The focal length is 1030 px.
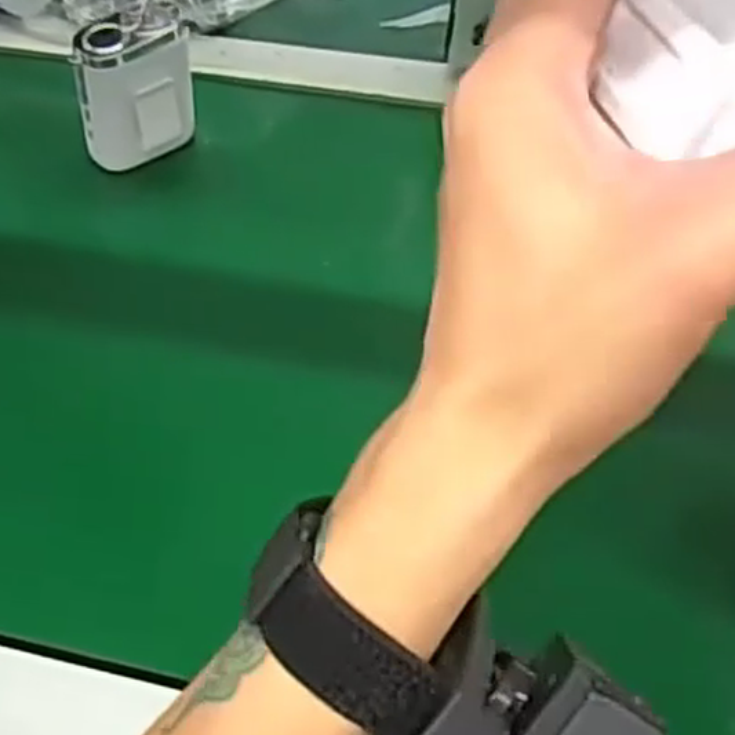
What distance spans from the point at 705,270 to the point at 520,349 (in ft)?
0.129

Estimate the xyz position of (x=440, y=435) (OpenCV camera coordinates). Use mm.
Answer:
(15, 15, 232)

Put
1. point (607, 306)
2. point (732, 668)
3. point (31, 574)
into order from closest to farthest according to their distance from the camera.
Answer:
point (607, 306) → point (732, 668) → point (31, 574)

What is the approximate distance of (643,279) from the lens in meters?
0.206

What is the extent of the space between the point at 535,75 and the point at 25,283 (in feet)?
1.934

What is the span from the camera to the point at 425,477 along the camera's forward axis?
23.2cm

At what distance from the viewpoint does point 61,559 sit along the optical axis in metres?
0.778

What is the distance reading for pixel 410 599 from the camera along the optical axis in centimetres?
23.4

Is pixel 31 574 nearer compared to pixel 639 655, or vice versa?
pixel 639 655

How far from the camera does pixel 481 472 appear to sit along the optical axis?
0.229m

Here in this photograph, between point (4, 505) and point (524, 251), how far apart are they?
60.3 centimetres

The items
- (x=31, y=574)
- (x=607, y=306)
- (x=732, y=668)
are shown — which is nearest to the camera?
(x=607, y=306)

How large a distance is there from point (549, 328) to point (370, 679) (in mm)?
89

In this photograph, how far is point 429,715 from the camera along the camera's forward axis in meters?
0.233

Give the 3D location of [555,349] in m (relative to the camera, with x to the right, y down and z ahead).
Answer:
(0.037, -0.004, 0.217)

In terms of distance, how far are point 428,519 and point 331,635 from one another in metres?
0.036

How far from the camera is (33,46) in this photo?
2.307ft

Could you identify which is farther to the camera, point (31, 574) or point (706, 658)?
point (31, 574)

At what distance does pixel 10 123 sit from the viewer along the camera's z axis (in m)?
0.775

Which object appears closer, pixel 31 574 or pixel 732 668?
pixel 732 668

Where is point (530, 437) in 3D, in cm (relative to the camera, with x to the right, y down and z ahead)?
(3.3, 1.5, 22.3)

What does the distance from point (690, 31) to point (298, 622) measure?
0.155m

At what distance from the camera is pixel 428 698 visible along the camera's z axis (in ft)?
0.771
